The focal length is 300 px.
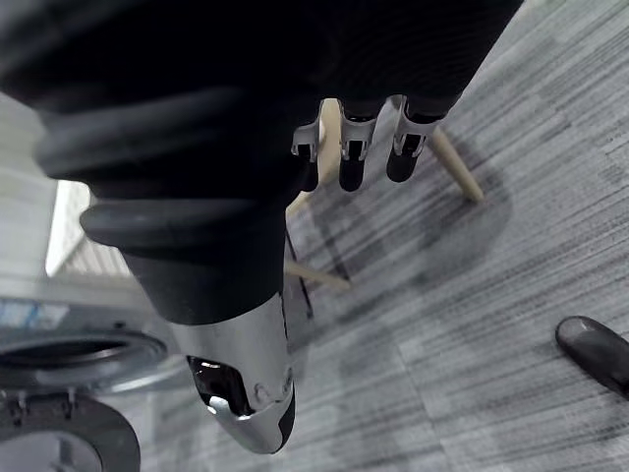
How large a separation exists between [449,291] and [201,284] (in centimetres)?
61.4

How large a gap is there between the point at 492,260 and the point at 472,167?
19.6 cm

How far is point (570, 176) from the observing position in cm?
51.3

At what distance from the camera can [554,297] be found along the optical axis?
1.614 feet

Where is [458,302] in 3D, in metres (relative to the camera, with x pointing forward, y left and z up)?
(0.575, -0.293, -0.107)

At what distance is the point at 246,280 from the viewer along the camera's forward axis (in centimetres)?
6.4

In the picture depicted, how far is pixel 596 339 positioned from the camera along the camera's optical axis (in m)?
0.437

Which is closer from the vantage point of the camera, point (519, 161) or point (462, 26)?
point (462, 26)

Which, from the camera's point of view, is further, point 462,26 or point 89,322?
point 89,322

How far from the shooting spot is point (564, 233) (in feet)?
1.647

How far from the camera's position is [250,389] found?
8.2 centimetres

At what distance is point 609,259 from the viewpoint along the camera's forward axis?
46.0 centimetres

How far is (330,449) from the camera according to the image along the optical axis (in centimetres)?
66.6

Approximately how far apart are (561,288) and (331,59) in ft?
1.994

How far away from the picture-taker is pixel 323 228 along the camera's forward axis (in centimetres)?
81.0

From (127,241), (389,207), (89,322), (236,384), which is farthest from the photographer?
(389,207)

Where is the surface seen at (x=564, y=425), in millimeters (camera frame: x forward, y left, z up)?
(453, -401, -278)

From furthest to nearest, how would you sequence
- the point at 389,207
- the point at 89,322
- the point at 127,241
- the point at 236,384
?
the point at 389,207, the point at 89,322, the point at 236,384, the point at 127,241

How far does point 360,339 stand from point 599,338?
403mm

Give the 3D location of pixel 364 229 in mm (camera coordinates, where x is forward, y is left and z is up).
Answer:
(732, -140, 43)

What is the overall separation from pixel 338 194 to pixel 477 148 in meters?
0.335

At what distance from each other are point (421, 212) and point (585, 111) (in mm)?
324

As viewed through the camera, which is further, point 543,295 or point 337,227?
point 337,227
